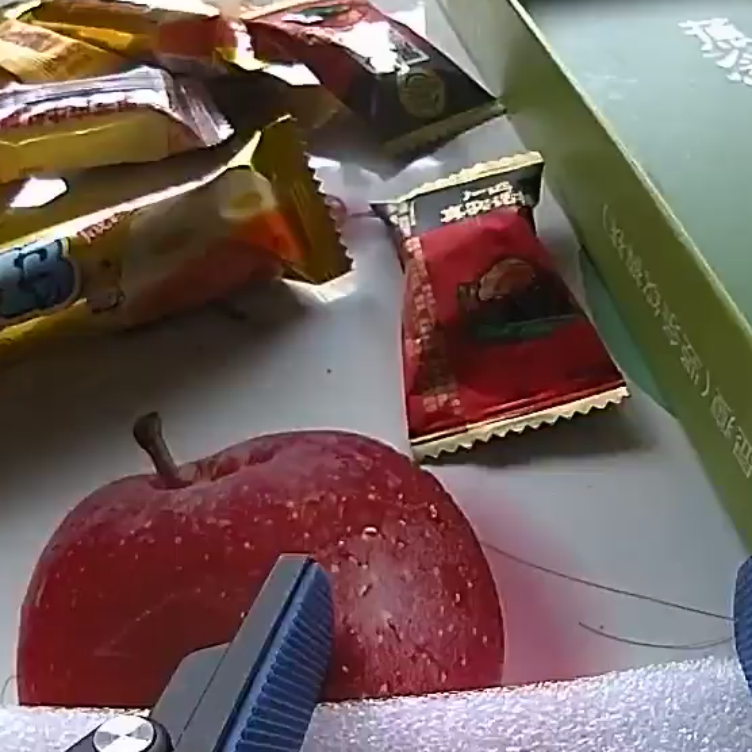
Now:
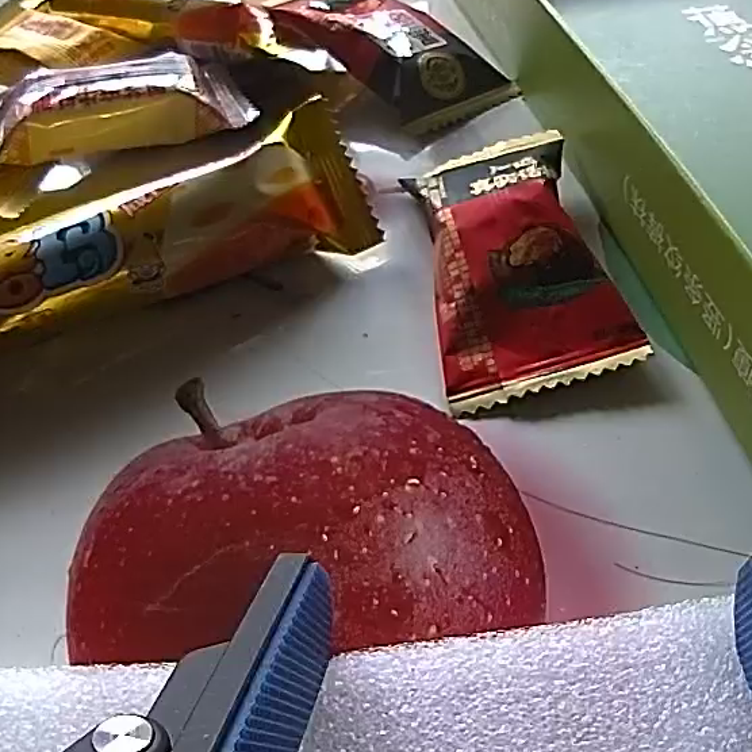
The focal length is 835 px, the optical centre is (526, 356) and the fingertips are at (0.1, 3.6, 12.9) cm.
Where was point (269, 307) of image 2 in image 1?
[232, 338]
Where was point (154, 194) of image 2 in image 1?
[114, 219]
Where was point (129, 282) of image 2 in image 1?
[87, 310]
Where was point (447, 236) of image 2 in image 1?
[414, 267]
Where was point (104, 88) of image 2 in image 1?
[76, 104]
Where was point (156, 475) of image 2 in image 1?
[109, 513]
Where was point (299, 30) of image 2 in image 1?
[277, 44]
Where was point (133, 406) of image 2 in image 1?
[89, 440]
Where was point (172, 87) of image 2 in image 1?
[144, 103]
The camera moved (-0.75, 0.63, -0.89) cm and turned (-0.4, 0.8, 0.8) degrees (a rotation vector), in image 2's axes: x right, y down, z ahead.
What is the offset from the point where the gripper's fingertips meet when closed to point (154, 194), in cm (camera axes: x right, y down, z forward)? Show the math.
Same point in image 1: (114, 219)
Lens distortion: too large to triangulate
Depth ≈ 15.4 cm
Right of the camera ≈ -7.5 cm
Down from the camera ≈ -3.3 cm
From the fingertips = (right, down, depth) - fingertips = (-7.5, -3.3, 15.4) - (0.1, 3.6, 12.9) = (-7.6, -6.9, 2.5) cm
Is that point where the fingertips would close? no
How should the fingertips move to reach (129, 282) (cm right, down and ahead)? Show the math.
Same point in image 1: (87, 310)
Lens distortion: too large to triangulate
Depth ≈ 15.3 cm
Right of the camera ≈ -7.9 cm
Down from the camera ≈ -1.5 cm
From the fingertips = (right, down, depth) - fingertips = (-7.9, -1.5, 15.3) - (0.1, 3.6, 12.9) = (-8.0, -5.1, 2.4) cm
Is that point where the fingertips would close? no
